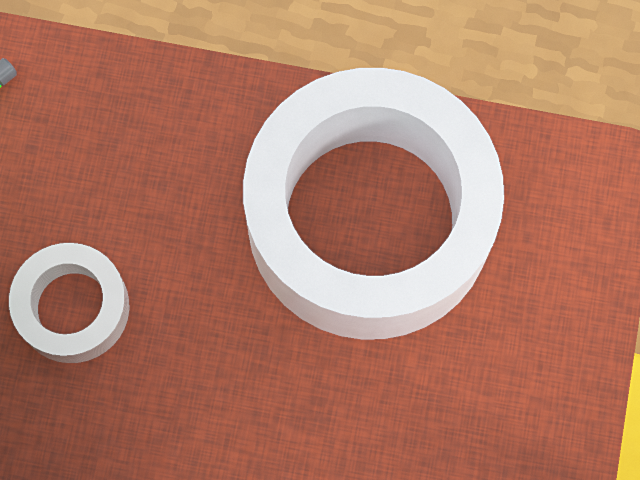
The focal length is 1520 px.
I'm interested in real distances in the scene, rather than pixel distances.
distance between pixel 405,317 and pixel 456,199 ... 64 millimeters
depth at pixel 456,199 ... 675 millimeters
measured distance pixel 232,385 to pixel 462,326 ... 107 millimeters
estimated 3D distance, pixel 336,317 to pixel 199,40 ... 929 millimeters
